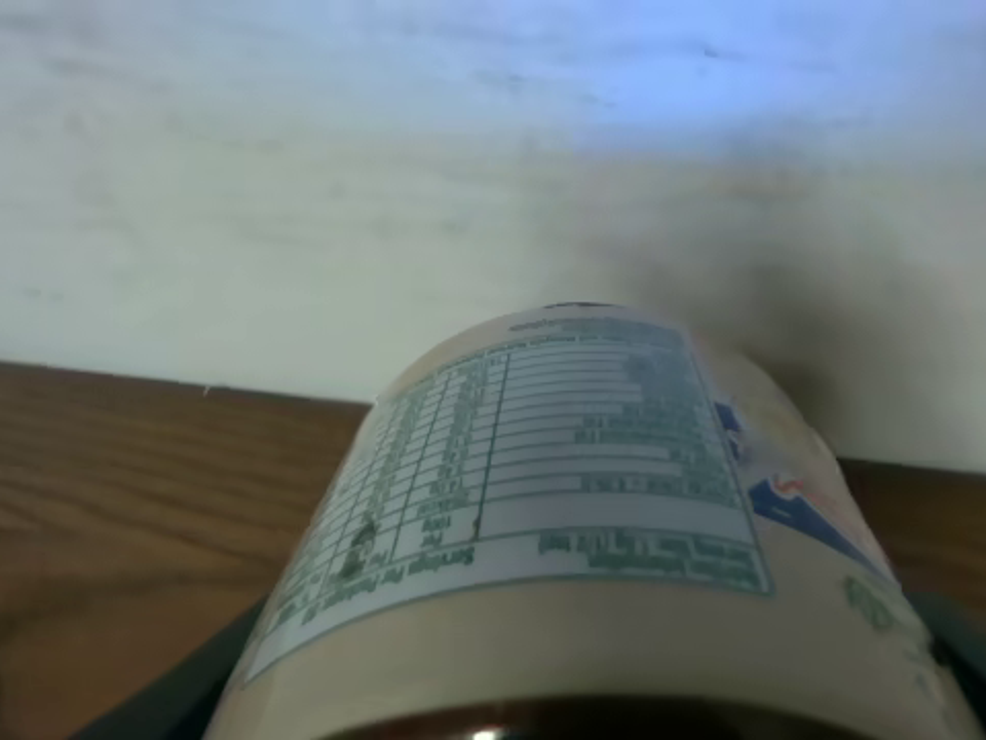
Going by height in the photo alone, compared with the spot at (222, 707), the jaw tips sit higher.
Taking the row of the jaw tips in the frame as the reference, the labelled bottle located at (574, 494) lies above it.
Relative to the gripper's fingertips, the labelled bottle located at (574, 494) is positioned 0 cm to the right, 3 cm up and 2 cm back.
